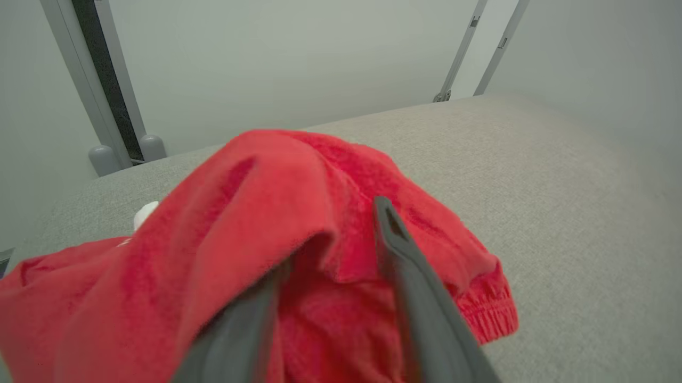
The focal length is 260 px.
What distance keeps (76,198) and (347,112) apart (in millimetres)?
662

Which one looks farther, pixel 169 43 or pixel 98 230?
pixel 169 43

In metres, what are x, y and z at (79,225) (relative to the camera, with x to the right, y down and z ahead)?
(-0.220, 0.031, 0.211)

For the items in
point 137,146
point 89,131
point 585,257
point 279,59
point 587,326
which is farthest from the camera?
point 279,59

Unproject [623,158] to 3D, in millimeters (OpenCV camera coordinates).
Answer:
(546, -59, 469)

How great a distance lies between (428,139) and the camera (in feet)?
1.259

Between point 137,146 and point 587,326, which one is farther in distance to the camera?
point 137,146

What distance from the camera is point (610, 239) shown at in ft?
0.913

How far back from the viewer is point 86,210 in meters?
0.225

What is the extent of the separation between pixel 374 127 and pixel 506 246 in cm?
24.4

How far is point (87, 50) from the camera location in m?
0.362

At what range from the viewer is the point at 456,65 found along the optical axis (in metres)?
0.988

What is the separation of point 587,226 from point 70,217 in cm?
52.9

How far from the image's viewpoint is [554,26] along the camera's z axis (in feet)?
2.333

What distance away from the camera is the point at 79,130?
1.336 ft

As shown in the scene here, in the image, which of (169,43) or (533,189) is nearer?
(533,189)

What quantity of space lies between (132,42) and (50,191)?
297mm

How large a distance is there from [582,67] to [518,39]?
0.206 m

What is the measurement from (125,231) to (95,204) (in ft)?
0.203

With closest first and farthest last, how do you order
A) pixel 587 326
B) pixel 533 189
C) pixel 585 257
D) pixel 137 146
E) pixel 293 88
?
pixel 587 326 < pixel 585 257 < pixel 533 189 < pixel 137 146 < pixel 293 88

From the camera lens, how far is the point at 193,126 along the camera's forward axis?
533 mm

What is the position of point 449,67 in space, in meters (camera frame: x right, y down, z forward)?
(0.431, -0.472, 0.998)

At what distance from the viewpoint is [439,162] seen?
33.4 cm
